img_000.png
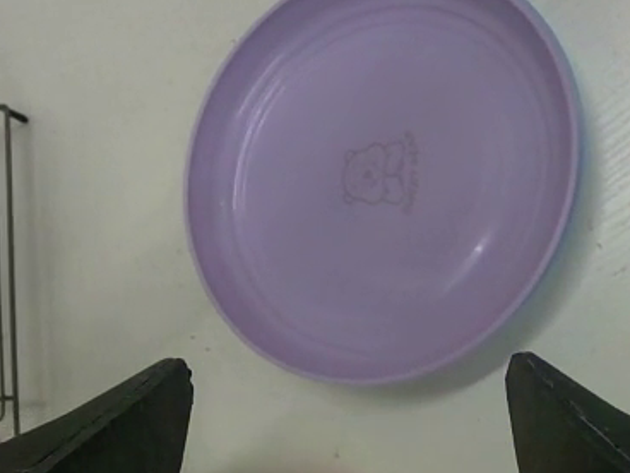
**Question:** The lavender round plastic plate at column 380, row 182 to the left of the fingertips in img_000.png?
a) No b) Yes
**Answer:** a) No

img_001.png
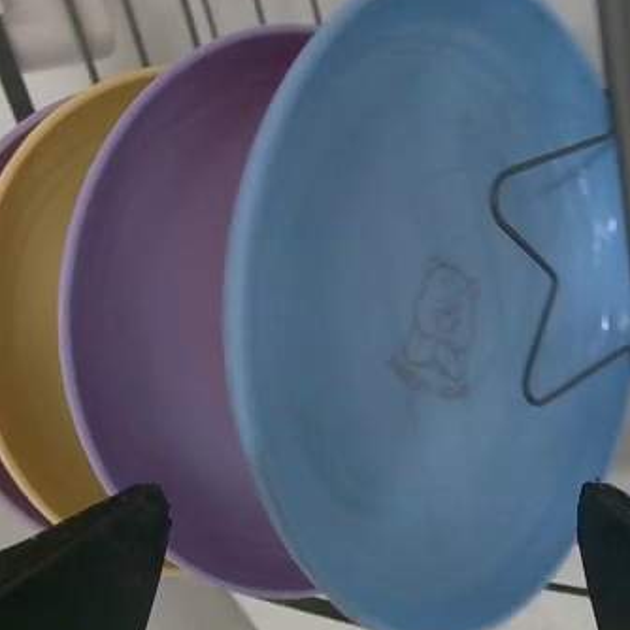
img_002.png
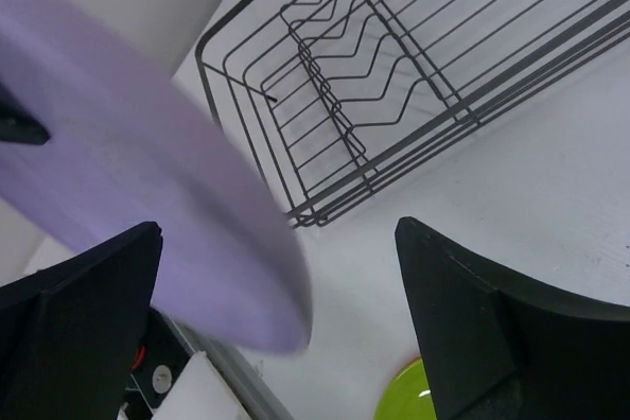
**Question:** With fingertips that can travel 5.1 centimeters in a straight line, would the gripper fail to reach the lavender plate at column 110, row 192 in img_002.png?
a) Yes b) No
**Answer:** a) Yes

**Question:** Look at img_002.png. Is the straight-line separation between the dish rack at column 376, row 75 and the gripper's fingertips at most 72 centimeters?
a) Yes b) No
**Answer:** a) Yes

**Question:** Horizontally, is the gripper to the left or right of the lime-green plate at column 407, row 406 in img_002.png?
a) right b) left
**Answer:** b) left

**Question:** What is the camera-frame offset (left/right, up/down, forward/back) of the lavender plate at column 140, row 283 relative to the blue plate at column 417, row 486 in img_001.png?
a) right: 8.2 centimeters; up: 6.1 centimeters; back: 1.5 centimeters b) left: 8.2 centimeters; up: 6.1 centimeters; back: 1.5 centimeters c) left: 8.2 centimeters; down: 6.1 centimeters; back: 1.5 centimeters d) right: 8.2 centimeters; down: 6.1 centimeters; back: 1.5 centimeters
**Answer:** b) left: 8.2 centimeters; up: 6.1 centimeters; back: 1.5 centimeters

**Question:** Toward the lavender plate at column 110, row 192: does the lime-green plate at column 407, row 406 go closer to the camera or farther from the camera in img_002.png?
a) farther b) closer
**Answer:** b) closer

